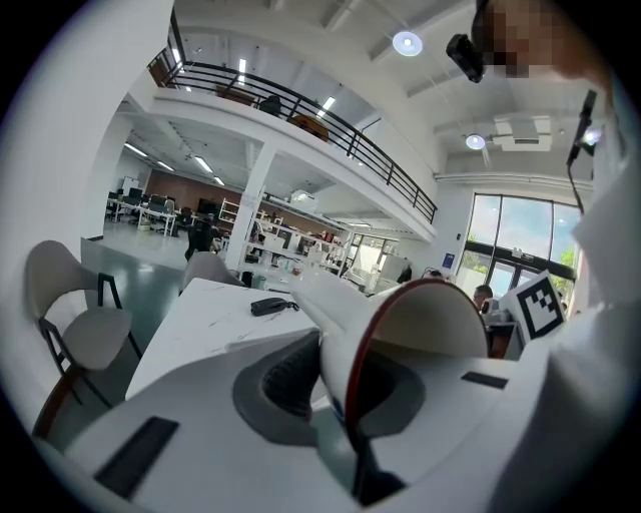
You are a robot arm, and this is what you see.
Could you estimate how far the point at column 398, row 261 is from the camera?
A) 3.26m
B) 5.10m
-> B
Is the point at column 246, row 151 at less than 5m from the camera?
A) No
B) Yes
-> B
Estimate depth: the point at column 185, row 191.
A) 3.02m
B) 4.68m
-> B
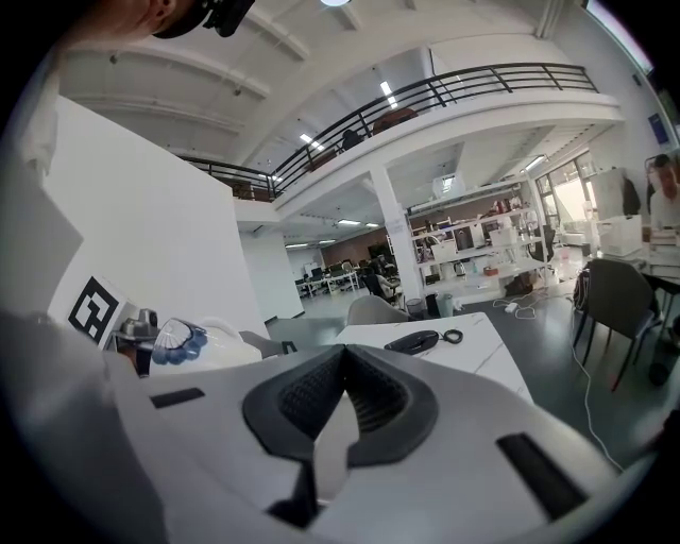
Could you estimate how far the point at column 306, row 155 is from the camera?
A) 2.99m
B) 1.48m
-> A
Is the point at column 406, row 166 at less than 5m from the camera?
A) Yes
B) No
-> A
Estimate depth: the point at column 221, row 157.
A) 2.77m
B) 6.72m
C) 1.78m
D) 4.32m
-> D
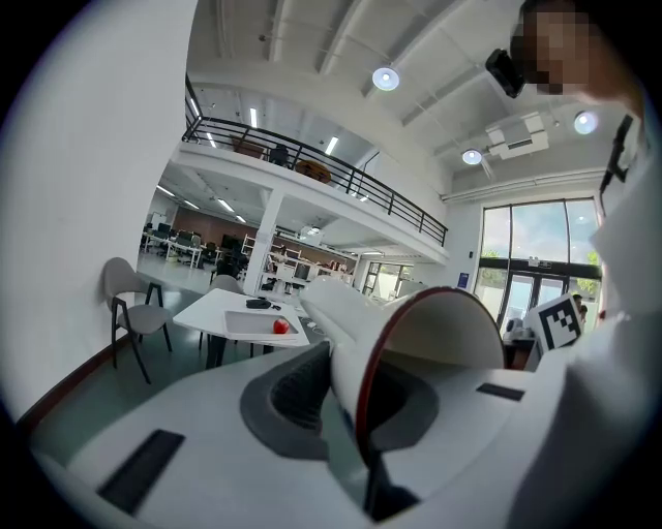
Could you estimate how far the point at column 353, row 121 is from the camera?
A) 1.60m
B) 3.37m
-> B
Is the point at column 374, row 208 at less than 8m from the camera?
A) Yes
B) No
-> A
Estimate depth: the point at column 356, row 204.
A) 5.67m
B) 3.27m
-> B
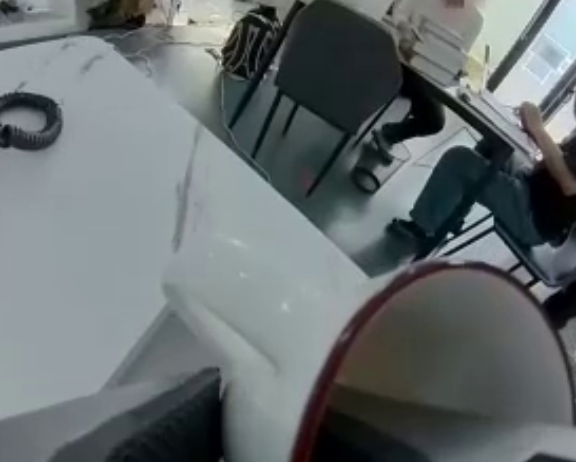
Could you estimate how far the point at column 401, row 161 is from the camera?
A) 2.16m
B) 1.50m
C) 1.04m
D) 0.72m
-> A
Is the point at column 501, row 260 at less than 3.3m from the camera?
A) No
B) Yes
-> B
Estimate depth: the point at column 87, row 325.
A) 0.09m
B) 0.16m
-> B
